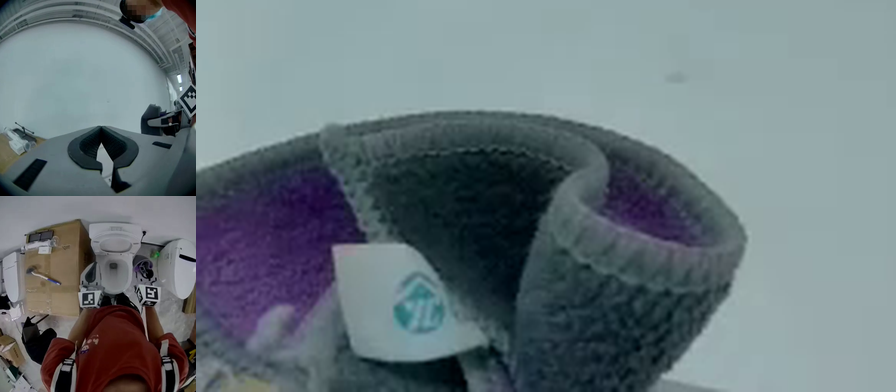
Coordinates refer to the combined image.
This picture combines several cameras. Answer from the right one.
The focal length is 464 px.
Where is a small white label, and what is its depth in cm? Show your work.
Location: (397, 300)
Edges: (404, 244), (416, 361)
Apparent span = √((416 − 404)² + (361 − 244)²) = 118 px
True span ≈ 1.9 cm
Distance from the camera = focal length × true span / apparent span = 464 × 1.9 / 118 = 7.5 cm
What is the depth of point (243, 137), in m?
0.681
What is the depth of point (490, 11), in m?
0.528
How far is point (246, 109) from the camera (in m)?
0.677
